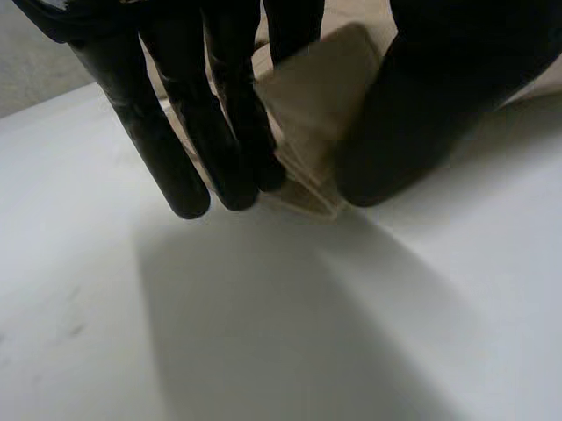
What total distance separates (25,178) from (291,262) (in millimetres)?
275

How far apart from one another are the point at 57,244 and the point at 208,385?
0.457 ft

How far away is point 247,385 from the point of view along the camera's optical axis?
99 millimetres

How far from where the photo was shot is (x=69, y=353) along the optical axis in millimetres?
126

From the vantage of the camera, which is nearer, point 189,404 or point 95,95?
point 189,404

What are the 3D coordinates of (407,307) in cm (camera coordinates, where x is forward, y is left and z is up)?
(10.8, -3.9, -3.0)

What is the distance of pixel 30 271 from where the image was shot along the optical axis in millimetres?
175

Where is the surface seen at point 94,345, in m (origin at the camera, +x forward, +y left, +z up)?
(0.126, 0.069, -0.049)

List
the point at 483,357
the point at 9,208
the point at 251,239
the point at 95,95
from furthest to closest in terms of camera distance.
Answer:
the point at 95,95
the point at 9,208
the point at 251,239
the point at 483,357

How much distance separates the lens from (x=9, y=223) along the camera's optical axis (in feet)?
0.747

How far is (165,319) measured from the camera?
12.7 cm

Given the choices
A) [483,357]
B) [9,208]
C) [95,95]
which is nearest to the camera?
[483,357]

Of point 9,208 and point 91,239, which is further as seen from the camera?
point 9,208

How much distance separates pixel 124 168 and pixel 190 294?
15.4 cm

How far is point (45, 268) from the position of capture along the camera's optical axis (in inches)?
6.82

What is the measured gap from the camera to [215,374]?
10.5 centimetres

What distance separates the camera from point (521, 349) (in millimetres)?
94

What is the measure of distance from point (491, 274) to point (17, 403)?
163 millimetres

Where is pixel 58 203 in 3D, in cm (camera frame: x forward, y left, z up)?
(23.4, 15.3, 0.7)

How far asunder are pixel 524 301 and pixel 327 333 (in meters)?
0.061

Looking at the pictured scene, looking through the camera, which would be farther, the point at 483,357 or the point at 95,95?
the point at 95,95

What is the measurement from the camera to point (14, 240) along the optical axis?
0.675 ft

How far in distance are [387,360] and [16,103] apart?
700mm
